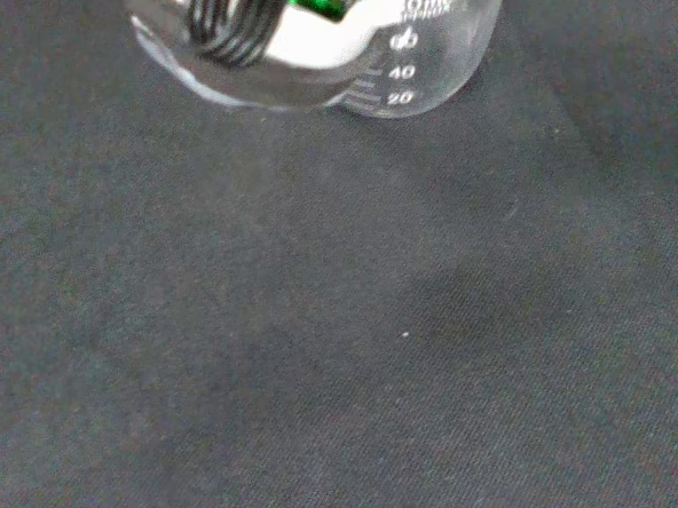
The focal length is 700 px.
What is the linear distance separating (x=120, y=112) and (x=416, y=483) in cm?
11.5

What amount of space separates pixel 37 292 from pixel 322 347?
0.06 m

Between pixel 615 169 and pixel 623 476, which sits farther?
pixel 615 169

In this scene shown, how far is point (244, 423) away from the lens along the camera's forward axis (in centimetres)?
14.4

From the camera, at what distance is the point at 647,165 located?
0.569ft

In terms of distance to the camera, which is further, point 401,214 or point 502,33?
point 502,33

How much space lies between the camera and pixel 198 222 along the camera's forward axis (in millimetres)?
165

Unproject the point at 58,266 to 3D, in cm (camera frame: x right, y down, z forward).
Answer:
(-6.3, 0.3, 16.0)

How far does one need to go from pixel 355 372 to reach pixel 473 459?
0.097 ft

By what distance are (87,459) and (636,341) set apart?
4.61 inches

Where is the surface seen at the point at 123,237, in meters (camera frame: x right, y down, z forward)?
(-0.050, -0.004, 0.163)

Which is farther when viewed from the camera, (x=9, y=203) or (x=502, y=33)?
(x=502, y=33)

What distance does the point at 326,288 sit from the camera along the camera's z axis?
0.16 m

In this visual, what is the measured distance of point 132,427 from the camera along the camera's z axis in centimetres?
14.3

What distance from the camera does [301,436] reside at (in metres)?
0.14

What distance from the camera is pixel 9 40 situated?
188 mm

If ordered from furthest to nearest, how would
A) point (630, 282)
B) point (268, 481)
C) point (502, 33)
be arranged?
point (502, 33)
point (630, 282)
point (268, 481)

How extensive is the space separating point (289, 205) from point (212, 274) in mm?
25

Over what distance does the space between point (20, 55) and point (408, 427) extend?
0.454ft

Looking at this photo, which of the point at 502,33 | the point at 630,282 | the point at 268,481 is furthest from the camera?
the point at 502,33

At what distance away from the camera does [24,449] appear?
0.14 meters

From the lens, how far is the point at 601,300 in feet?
0.52

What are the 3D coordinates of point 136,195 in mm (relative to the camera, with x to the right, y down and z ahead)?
(-48, -14, 168)
